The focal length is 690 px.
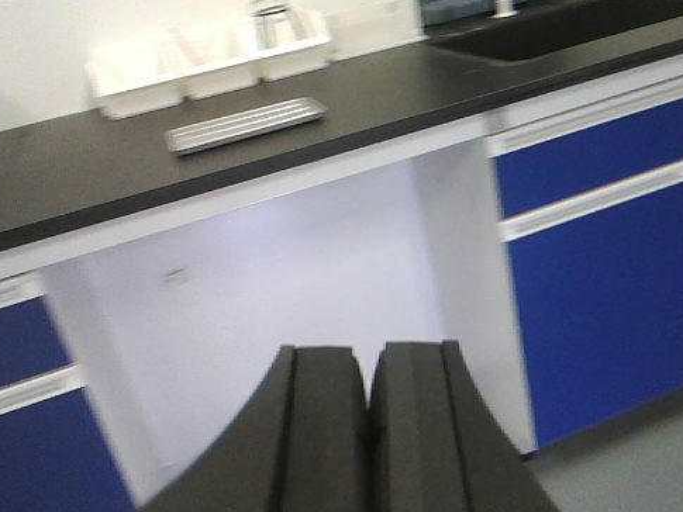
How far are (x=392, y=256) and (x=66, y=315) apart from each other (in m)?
0.696

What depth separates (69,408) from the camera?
99.7cm

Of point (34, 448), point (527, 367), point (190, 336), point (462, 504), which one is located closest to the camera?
point (462, 504)

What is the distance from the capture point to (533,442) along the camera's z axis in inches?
51.32

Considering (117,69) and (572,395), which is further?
(117,69)

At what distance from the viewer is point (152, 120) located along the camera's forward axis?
1299 millimetres

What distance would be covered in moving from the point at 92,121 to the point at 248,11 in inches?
17.19

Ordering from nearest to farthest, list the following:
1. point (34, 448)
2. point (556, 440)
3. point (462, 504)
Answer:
point (462, 504) < point (34, 448) < point (556, 440)

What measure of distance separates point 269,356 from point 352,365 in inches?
54.58

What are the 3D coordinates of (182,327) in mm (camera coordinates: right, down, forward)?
(-311, 139, 1391)

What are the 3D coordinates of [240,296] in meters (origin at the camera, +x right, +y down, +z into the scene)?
(-0.201, 0.080, 1.406)

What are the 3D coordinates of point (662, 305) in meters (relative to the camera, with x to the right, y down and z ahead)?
(0.596, 0.092, 1.278)

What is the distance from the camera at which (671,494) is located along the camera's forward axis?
1221mm

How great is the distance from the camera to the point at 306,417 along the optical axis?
9.8 centimetres

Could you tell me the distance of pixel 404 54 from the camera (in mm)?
1414

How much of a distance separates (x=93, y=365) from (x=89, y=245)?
256 mm

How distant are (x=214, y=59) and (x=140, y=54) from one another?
6.43 inches

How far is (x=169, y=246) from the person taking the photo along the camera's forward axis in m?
1.328

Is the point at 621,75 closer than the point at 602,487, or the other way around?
the point at 621,75

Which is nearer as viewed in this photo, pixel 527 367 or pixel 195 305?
pixel 527 367

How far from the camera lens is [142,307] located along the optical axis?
1353mm

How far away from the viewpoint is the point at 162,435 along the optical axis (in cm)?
145.9

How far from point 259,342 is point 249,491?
54.89 inches
